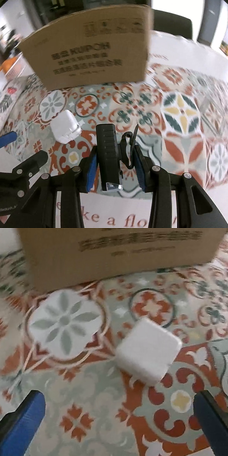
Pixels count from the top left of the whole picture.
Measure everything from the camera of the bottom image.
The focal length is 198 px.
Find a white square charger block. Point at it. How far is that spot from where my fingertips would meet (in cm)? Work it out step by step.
Where the fingertips would meet: pixel (118, 390), depth ≈ 13.1 cm
White square charger block: pixel (147, 350), depth ≈ 15.4 cm
Ahead = object depth - fingertip depth = 15.4 - 13.1 = 2.3 cm
Right of the fingertips ≈ 2.3 cm
Down from the fingertips ≈ -2.5 cm
Distance = √(ahead² + right² + down²) = √(2.3² + 2.3² + (-2.5)²) = 4.1 cm
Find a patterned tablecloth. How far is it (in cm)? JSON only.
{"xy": [73, 408], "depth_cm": 15.8}
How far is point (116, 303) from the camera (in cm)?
20.7
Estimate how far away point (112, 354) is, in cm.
18.2
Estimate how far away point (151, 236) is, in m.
0.176
